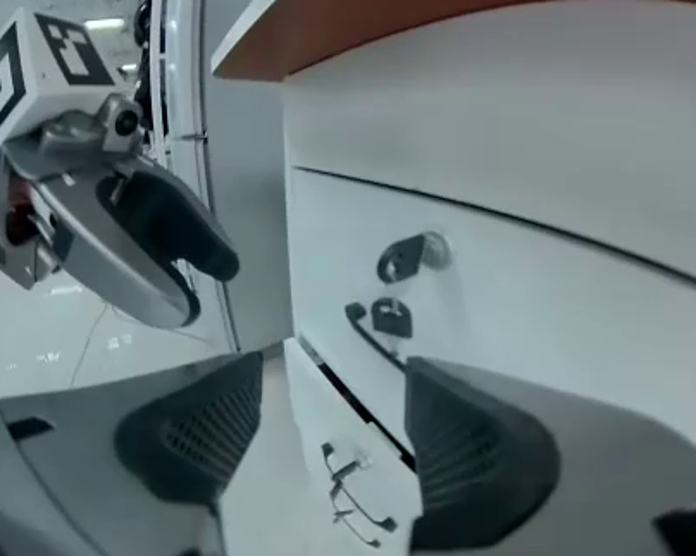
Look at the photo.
Prompt: What's nearer the camera in this picture, the spot at (198, 183) or the spot at (426, 439)?
1: the spot at (426, 439)
2: the spot at (198, 183)
Response: 1

Prompt: am i right that the spot at (562, 231) is further from camera than the spot at (376, 284)
1: Yes
2: No
Response: 2

Prompt: I need the actual distance from the spot at (302, 193) to the spot at (264, 40), not the on-screen one.
1: 12.6 cm
2: 6.5 cm
Response: 1

Prompt: In this picture, how far from the camera is the spot at (264, 40)?
1: 9.1 cm
2: 5.6 cm
3: 23.6 cm
4: 14.7 cm
Response: 1

Prompt: what depth is the spot at (343, 73) at
1: 56.4 cm
2: 11.9 cm
3: 123.0 cm
4: 25.8 cm
Response: 2

Prompt: From where this photo was taken, how far away is the spot at (302, 193)?
1: 13.3 cm
2: 32.7 cm
3: 20.9 cm
Response: 3

Prompt: how far apart the spot at (198, 183) and the spot at (426, 439)
1: 33.2 cm
2: 61.3 cm
3: 9.7 cm
4: 17.9 cm
Response: 2

